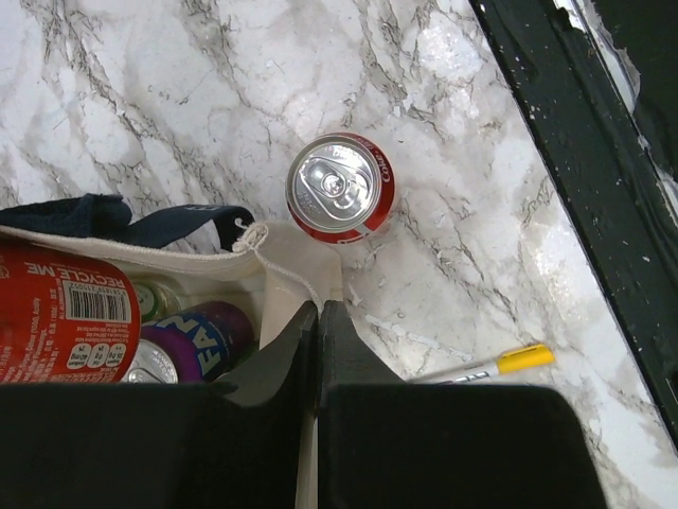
Query: Which of the spot at pixel column 304, row 209 and the spot at pixel column 493, row 285 is at the greater distance from the camera?
Result: spot at pixel column 493, row 285
Query: Checking: how far is the marble tabletop at column 476, row 212 from my camera right now? Measure in mm.
Result: 326
Query: Need depth of the spot at pixel column 482, row 213 from the camera. Measure in mm.
Result: 325
Query: For this image, determine the depth of the spot at pixel column 438, row 181. Measure in mm.
Result: 330
Query: Does the camera see the spot at pixel column 327, row 341 from a shorter distance than the spot at pixel column 525, row 116? True or false?
Result: True
Query: Depth reading at the spot at pixel column 14, row 233? Measure in mm.
Result: 138
